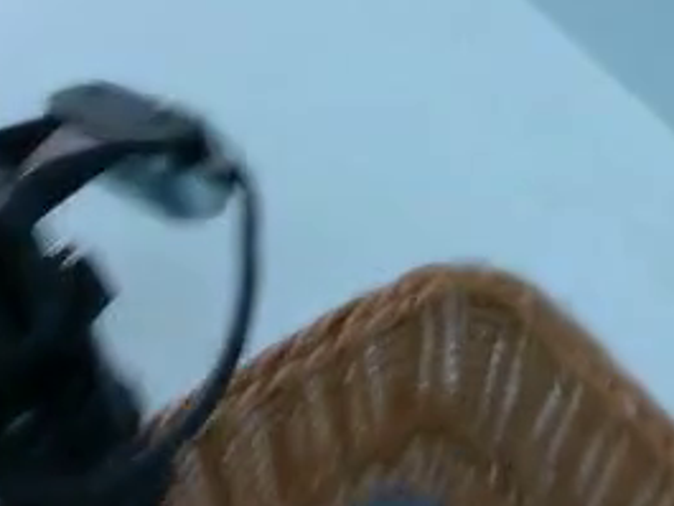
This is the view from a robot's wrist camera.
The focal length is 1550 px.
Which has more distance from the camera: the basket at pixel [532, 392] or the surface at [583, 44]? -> the surface at [583, 44]
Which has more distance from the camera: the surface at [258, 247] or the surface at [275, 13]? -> the surface at [275, 13]
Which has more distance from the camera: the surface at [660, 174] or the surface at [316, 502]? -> the surface at [660, 174]
